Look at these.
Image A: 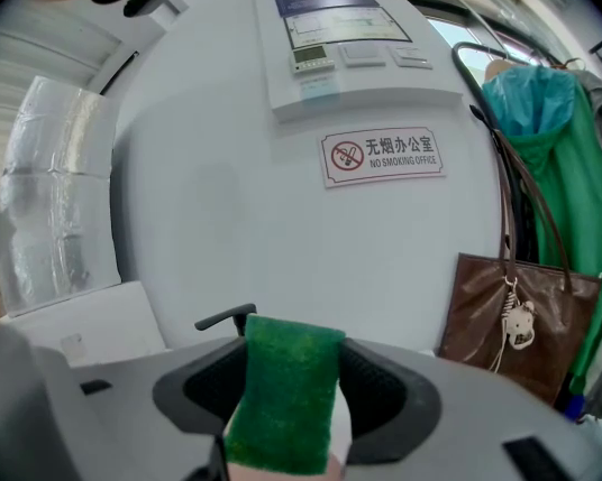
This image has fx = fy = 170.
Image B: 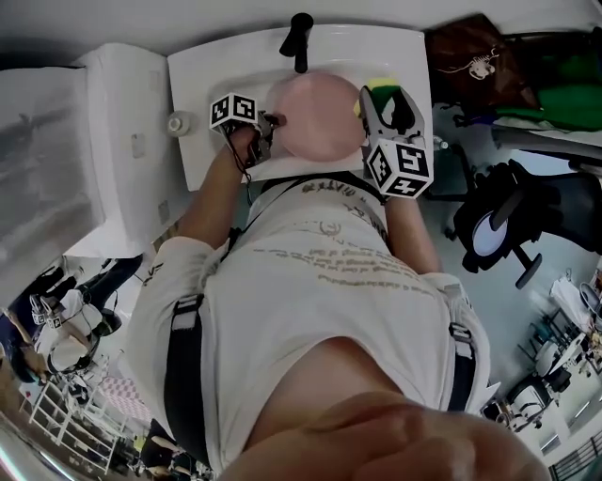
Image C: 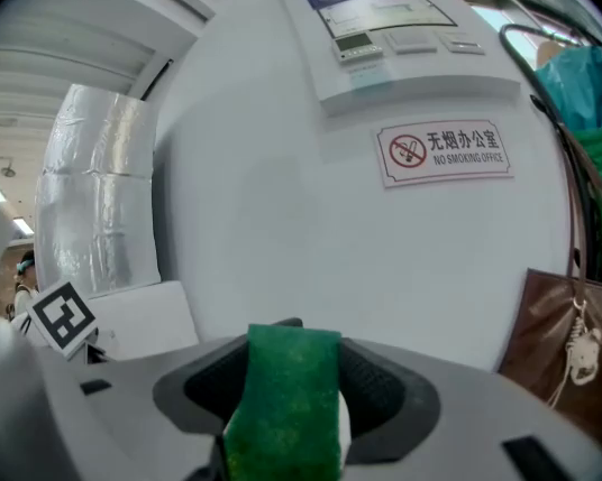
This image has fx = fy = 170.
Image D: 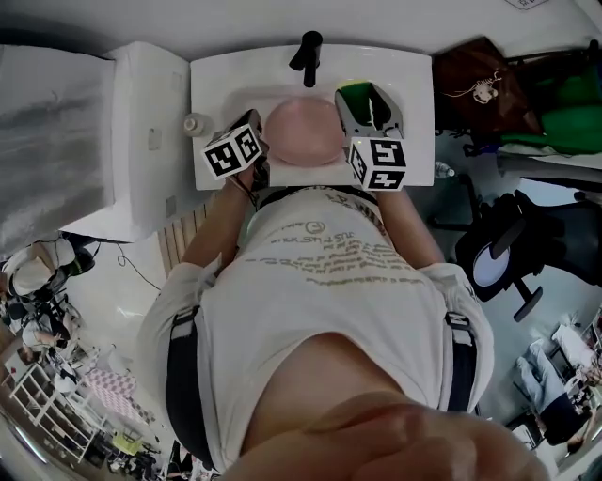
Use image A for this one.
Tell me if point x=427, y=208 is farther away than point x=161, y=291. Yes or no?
No.
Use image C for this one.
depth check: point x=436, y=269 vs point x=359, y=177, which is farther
Farther: point x=359, y=177
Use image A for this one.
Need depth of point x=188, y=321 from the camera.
Roughly 393 mm from the viewpoint.
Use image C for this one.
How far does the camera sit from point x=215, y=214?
Point x=215, y=214 sits about 429 mm away.
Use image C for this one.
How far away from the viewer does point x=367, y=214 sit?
About 287 mm.
